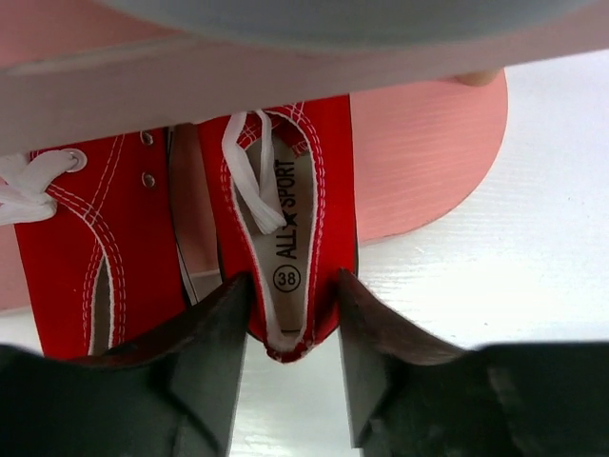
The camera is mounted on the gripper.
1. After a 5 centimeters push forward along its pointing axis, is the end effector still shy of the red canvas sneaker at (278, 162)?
No.
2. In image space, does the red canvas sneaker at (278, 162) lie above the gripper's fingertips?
Yes.
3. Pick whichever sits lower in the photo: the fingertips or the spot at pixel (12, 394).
The spot at pixel (12, 394).
